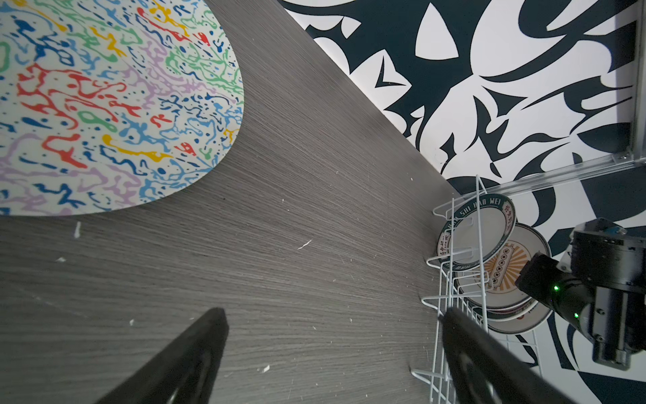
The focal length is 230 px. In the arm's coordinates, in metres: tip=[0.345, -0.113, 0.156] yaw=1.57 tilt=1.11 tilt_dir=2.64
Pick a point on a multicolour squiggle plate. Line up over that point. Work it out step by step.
Multicolour squiggle plate: pixel (122, 97)
Spot straight below the gripper: (210, 316)
Offset right in the picture ≈ -0.100 m
Offset up in the picture ≈ 0.148 m
Picture right, in the arm's axes = (cos(yaw), sin(yaw)) = (cos(1.57), sin(1.57)) = (0.001, 1.000)
Picture up, in the arm's axes = (-sin(yaw), cos(yaw)) = (-1.000, 0.001)
Move = offset right × picture right + offset up × picture up = -0.100 × (0.001, 1.000) + 0.148 × (-1.000, 0.001) = (-0.148, -0.100) m
Target = tip + move = (0.345, -0.113) + (-0.148, -0.100) = (0.197, -0.213) m
Length of the move = √((-0.148)² + (-0.100)²) = 0.179 m
Lined up before the move (within 0.02 m)? 0.179 ≥ 0.02, so no
